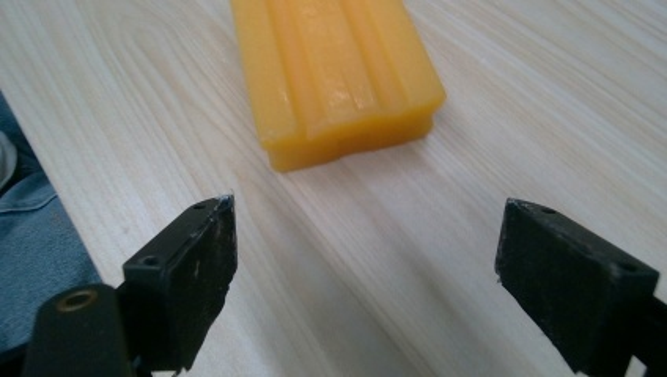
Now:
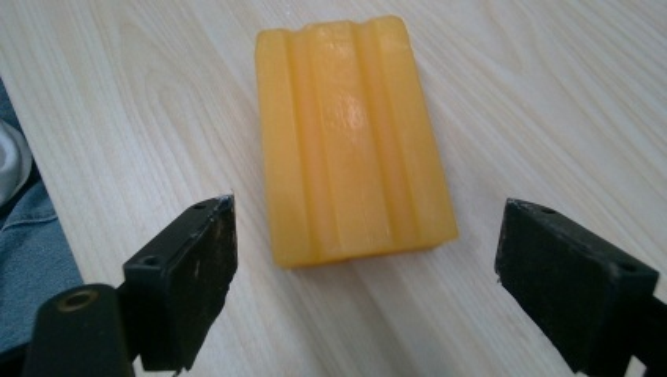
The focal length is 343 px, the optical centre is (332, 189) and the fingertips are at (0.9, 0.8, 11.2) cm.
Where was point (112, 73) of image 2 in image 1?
[85, 23]
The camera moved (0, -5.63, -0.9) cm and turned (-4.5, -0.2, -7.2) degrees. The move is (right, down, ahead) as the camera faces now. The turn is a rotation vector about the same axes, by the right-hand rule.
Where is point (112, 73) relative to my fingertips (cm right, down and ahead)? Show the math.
In image 1: (85, 23)
Lens distortion: small
With the camera's turn undone = (85, 23) rotated by (4.5, 0.2, 7.2) degrees = (101, -43)
Parallax in y = -43 - 73 = -116 px
Pixels from centre = -43 - 189 = -232 px
Depth = (focal length * move down - pixels from centre * move ahead) / parallax = (343 * (-5.63) - (-232) * (-0.9)) / (-116) = (-1931.09 - 208.8) / (-116) = -2139.89 / (-116) = 18.4 cm
Right of the camera = (x - centre x) * depth / focal length = (112 - 332) * 18.4 / 343 = -11.8 cm
Down from the camera = (y - centre y) * depth / focal length = (73 - 189) * 18.4 / 343 = -6.2 cm
From the fingertips = (right, down, depth) - fingertips = (-11.8, -6.2, 18.4) - (0.9, 0.8, 11.2) = (-12.7, -7.0, 7.2) cm
Between the fingers? no
